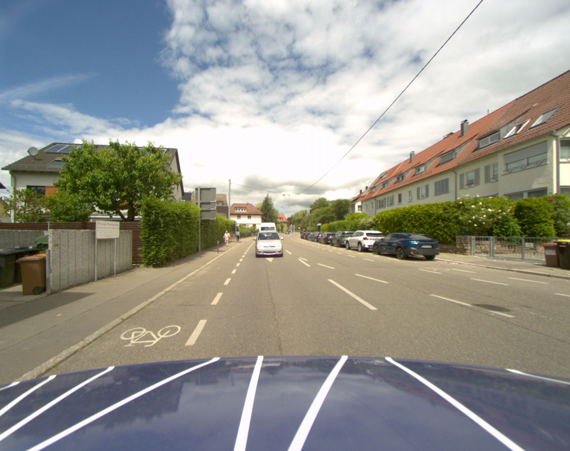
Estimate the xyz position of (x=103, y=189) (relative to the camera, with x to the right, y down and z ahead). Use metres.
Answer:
(-7.89, -1.53, 10.02)

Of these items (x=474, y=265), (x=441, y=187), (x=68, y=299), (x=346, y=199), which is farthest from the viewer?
(x=346, y=199)

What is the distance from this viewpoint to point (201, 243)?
56.9 feet

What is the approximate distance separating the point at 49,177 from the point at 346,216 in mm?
42716

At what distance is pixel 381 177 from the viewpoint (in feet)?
179

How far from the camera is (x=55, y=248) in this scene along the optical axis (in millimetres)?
5869

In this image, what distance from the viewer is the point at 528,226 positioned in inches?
616

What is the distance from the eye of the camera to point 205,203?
17.3 meters

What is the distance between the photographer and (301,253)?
1810cm

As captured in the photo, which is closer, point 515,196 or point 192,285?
point 192,285

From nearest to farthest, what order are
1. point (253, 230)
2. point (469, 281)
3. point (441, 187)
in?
point (469, 281) < point (441, 187) < point (253, 230)

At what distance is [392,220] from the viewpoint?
2212cm

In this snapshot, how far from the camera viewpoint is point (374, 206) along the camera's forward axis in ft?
156

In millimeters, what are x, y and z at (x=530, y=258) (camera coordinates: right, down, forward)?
(12463, 1731, 14131)

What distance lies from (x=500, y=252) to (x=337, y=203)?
124ft

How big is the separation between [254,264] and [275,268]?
1.43 metres

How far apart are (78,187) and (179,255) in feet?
17.4

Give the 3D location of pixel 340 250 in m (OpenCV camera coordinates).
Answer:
(4.49, 2.17, 21.38)

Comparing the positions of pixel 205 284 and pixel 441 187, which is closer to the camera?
pixel 205 284

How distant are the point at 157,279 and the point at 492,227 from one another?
57.7 ft

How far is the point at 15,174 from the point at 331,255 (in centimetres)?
2623

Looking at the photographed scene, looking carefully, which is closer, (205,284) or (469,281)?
(205,284)

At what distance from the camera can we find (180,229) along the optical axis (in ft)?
39.7
